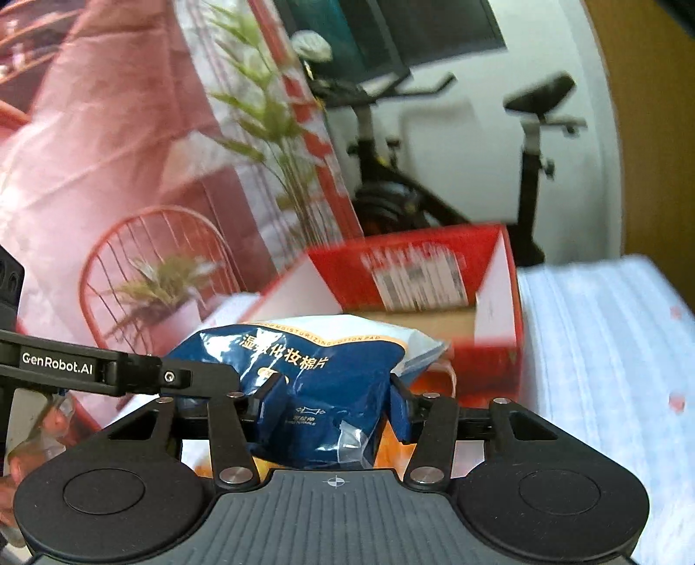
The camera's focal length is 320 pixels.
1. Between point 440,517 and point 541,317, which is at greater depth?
point 541,317
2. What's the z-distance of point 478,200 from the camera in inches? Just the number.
46.8
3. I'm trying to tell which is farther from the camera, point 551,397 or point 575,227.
point 575,227
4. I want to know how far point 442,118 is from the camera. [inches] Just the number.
42.9
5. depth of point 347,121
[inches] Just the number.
46.3
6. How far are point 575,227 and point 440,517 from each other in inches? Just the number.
53.5
